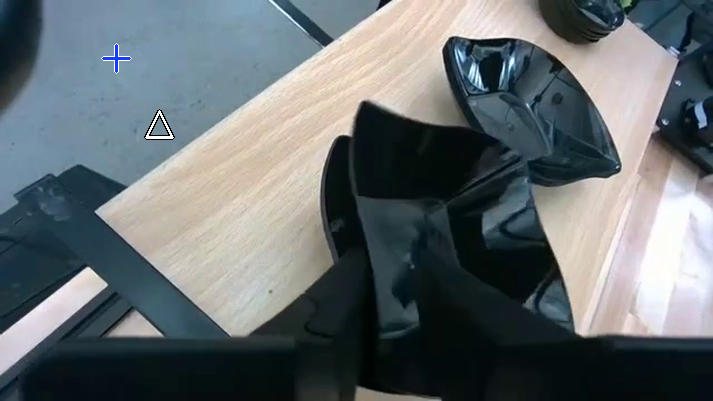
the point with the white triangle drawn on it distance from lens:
1153 mm
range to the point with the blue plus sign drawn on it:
1188 mm
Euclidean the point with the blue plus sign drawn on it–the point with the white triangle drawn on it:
284 mm
